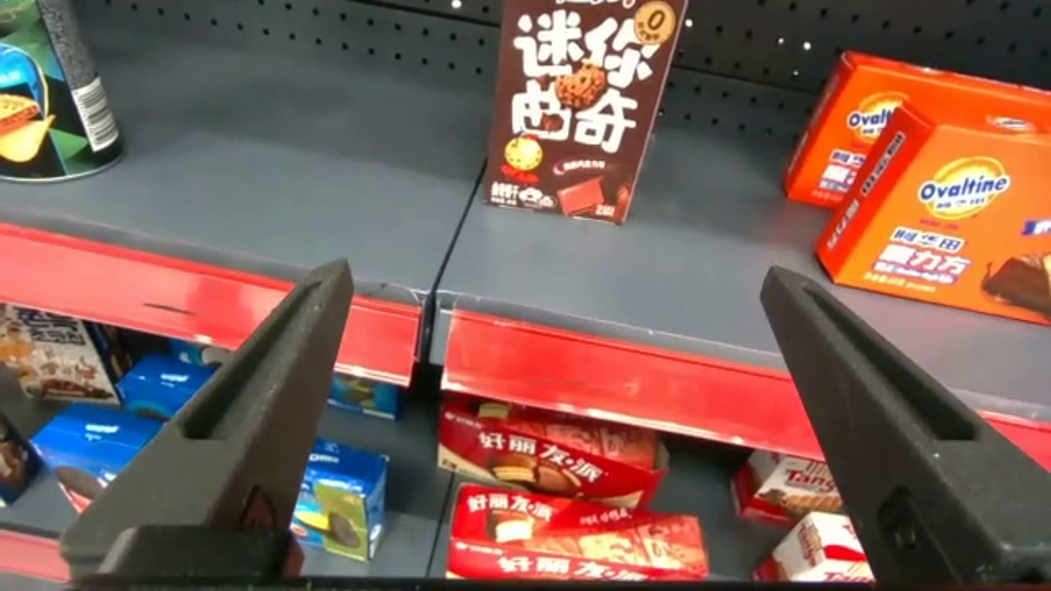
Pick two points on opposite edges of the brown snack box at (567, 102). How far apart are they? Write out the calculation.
True span ≈ 8.3 cm
Opposite edges: (496, 94), (655, 112)
Span in the image = sqrt((655 - 496)^2 + (112 - 94)^2) = 160 px
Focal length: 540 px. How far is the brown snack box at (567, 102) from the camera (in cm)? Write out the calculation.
Distance = focal length * true span / span in the image = 540 * 8.3 / 160 = 28.0 cm
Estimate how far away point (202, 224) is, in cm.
26.4
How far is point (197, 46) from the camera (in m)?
0.458
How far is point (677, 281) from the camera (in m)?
0.283
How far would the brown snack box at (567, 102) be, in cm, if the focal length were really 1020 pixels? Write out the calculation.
Distance = focal length * true span / span in the image = 1020 * 8.3 / 160 = 52.9 cm
